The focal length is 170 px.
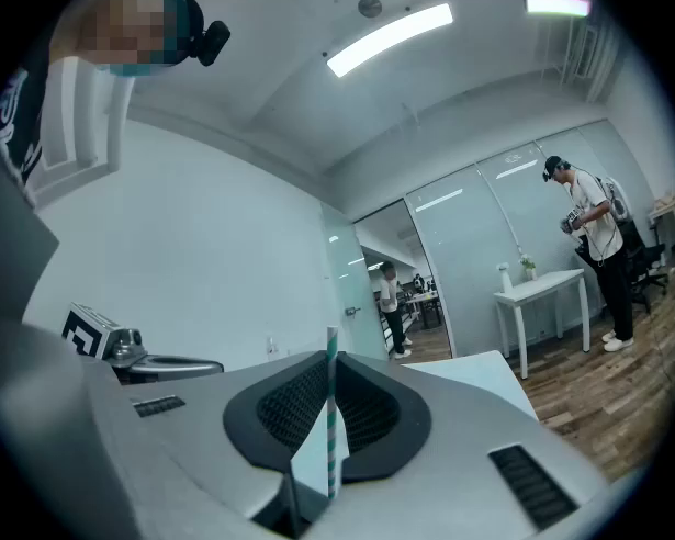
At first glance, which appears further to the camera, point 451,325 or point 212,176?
point 451,325

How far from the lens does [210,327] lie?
728 mm

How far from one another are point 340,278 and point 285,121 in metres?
2.14

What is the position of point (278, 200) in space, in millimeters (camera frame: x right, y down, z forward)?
(-562, -663, 1454)

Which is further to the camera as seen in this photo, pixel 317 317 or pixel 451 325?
pixel 451 325

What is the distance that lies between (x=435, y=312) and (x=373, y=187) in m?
3.08

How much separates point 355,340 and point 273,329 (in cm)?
93.7

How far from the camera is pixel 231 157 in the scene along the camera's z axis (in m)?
1.12

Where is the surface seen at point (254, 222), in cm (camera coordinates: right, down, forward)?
(-64.2, -36.7, 116.8)

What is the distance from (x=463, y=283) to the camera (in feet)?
5.37

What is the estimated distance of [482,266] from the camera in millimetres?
1521

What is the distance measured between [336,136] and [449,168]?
1625 mm

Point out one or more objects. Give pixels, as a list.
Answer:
- green-and-white striped straw (332, 419)

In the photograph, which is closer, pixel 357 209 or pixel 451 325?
pixel 451 325

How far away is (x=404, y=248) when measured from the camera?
3.92 m

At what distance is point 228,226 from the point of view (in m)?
0.98

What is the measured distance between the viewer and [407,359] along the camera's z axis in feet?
7.09

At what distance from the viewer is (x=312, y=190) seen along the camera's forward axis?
7.652ft
